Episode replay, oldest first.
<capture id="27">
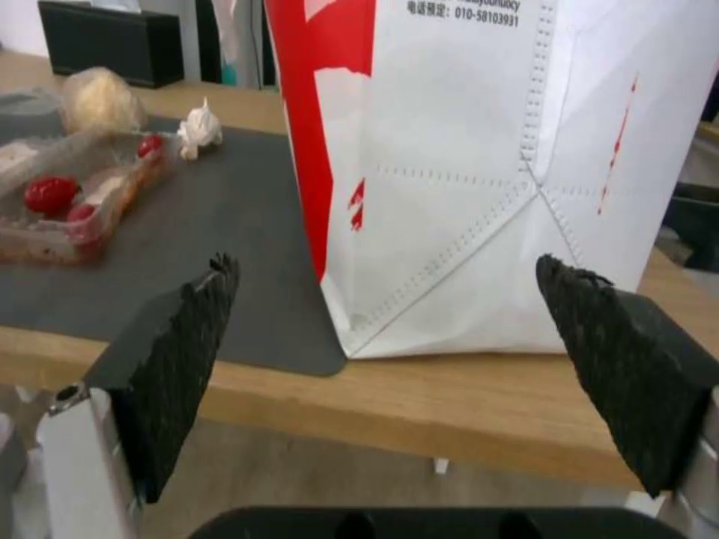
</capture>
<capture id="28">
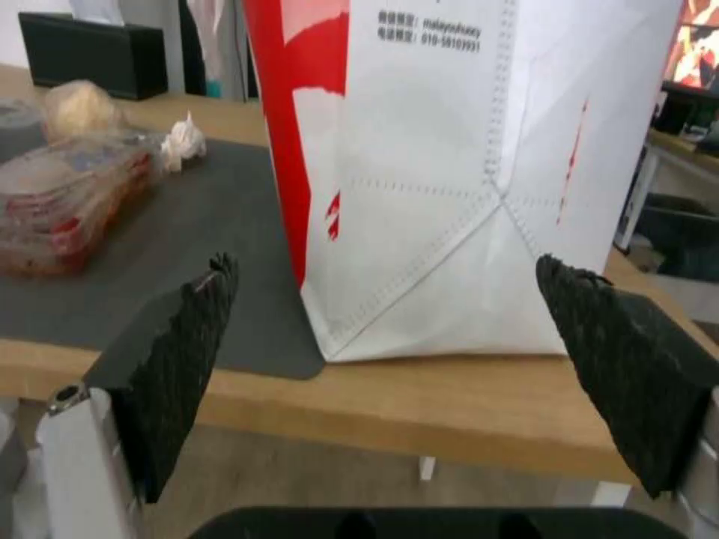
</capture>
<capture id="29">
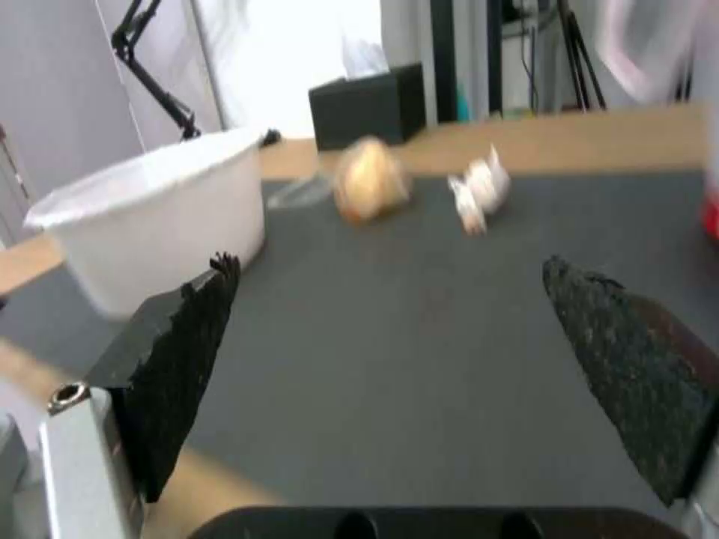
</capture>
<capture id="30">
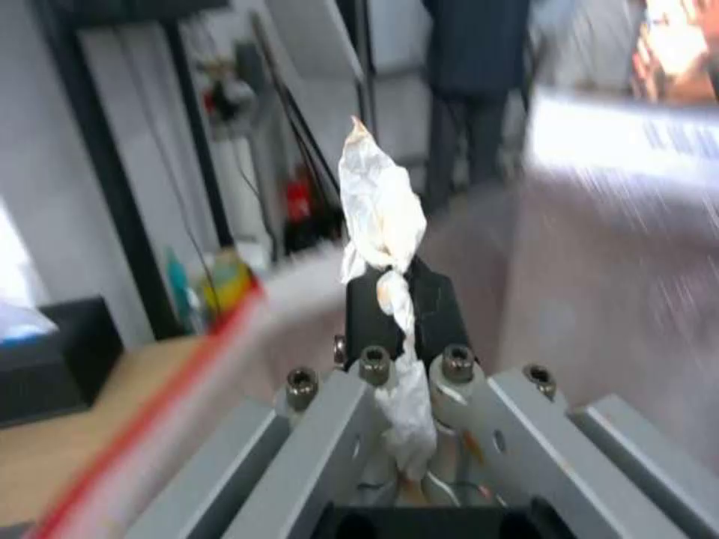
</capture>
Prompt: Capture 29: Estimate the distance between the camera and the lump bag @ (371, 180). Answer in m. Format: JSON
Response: {"answer_m": 0.425}

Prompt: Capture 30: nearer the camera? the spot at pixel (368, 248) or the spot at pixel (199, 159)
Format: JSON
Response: {"answer": "spot at pixel (368, 248)"}

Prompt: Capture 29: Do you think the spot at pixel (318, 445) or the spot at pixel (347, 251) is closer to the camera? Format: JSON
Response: {"answer": "spot at pixel (318, 445)"}

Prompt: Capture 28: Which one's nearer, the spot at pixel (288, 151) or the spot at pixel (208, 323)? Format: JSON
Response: {"answer": "spot at pixel (208, 323)"}

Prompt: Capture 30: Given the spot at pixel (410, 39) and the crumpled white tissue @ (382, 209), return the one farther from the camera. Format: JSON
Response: {"answer": "spot at pixel (410, 39)"}

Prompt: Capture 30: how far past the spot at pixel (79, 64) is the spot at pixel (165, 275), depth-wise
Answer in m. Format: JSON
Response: {"answer_m": 0.294}

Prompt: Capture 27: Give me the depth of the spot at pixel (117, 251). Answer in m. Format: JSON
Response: {"answer_m": 0.303}

